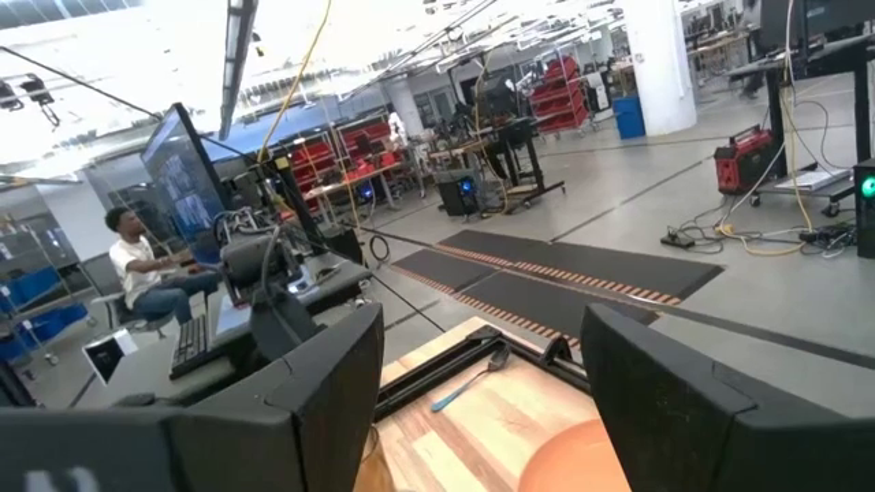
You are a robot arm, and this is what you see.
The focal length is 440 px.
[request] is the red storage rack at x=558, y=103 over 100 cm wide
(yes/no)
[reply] No
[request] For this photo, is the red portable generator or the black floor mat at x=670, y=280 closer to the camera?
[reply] The black floor mat
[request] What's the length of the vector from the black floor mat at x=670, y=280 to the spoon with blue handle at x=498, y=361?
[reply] Around 246.3 cm
